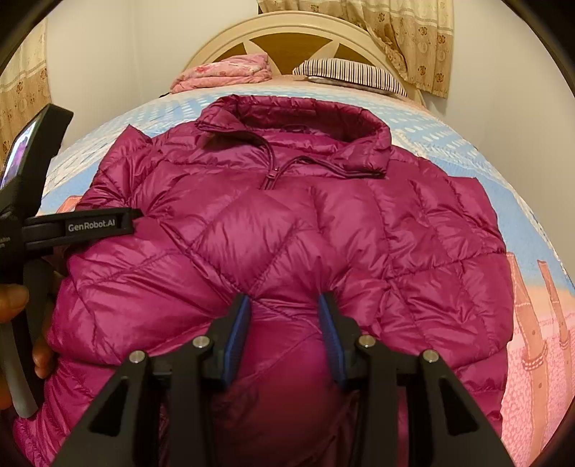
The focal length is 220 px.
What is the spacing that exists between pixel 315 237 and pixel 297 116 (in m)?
0.216

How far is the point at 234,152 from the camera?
0.698ft

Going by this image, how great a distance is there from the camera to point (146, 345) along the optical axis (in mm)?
89

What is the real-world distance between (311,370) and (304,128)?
0.924ft

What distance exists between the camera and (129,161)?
0.181 metres

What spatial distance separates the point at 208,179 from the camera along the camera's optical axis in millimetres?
175

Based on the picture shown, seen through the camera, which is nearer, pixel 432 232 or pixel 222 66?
pixel 432 232

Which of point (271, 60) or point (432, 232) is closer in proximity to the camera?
point (432, 232)

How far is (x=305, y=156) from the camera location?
21.3 centimetres

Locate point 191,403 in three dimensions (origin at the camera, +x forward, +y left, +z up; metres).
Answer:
(0.045, 0.025, -0.044)

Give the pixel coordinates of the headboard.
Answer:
[295,39]

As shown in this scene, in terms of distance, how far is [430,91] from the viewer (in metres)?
0.958

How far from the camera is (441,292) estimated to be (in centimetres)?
10.1

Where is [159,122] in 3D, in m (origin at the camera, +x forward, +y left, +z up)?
(0.436, 0.309, 0.313)

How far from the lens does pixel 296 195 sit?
0.145m

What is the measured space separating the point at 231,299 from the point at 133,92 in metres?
2.321

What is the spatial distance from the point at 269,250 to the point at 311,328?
0.048m

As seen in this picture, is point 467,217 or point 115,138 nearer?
point 467,217
